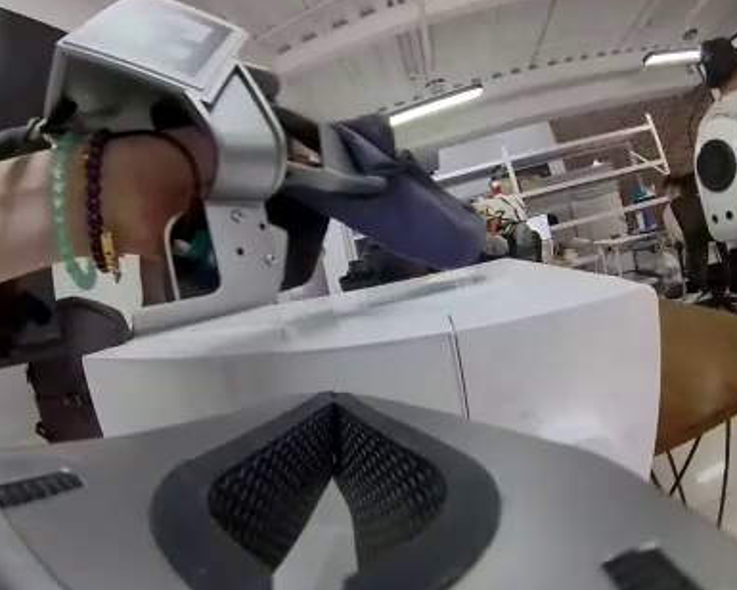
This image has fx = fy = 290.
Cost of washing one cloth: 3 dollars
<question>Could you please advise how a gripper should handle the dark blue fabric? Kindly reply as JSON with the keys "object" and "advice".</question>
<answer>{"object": "dark blue fabric", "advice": "Pinch a fold gently but firmly, lift it slowly, and keep clear of the person's hand and the other gripper."}</answer>
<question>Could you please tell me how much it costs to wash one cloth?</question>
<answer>Washing one cloth costs 3 dollars.</answer>
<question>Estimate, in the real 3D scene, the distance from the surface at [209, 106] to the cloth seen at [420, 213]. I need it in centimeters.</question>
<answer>about 15.2 centimeters</answer>
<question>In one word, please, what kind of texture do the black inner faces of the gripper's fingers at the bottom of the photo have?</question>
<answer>Mesh</answer>
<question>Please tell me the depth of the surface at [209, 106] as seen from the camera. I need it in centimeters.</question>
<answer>about 9.7 centimeters</answer>
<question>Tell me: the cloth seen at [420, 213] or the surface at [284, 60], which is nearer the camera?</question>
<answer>the cloth seen at [420, 213]</answer>
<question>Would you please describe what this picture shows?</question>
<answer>A person's arm wearing beaded bracelets reaches into a grey hand-held device that is holding dark blue fabric over a white surface, in a room with shelves and ceiling lights.</answer>
